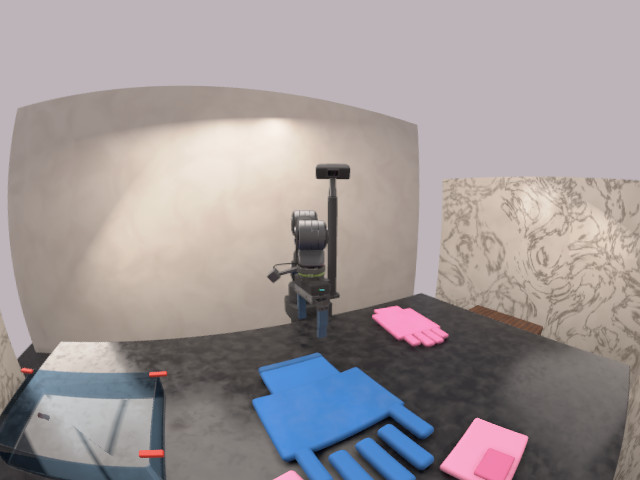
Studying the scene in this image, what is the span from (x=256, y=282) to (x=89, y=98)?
96.72 inches

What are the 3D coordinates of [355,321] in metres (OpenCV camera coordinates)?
(0.158, 0.364, 1.100)

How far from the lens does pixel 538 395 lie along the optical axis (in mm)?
454

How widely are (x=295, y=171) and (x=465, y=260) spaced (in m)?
2.005

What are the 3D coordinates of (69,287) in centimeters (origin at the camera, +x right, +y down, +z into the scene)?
(-230.6, 43.7, 153.1)

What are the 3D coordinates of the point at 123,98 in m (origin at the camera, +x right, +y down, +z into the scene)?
(-1.758, -1.266, 1.572)

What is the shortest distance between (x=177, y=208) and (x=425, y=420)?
7.291 ft

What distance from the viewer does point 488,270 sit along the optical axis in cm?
219.1

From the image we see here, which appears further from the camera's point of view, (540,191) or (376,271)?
(376,271)

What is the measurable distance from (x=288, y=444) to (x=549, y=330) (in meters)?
2.421

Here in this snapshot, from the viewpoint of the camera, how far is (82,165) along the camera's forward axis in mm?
1496

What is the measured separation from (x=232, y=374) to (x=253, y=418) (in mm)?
207

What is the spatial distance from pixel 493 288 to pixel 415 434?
89.72 inches

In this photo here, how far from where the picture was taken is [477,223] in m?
2.294

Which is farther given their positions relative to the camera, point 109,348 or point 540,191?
point 540,191

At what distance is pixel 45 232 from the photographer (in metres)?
1.368

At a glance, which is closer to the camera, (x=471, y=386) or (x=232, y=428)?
(x=232, y=428)

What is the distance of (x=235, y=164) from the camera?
2153 mm

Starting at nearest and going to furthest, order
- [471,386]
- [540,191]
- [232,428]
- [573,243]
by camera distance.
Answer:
[232,428] < [471,386] < [573,243] < [540,191]

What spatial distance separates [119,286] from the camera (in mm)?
1784

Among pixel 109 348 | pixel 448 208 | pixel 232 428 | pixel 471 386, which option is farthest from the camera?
pixel 448 208

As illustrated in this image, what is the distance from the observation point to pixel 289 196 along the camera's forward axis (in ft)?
7.944

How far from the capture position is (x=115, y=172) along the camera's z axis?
166.5 centimetres
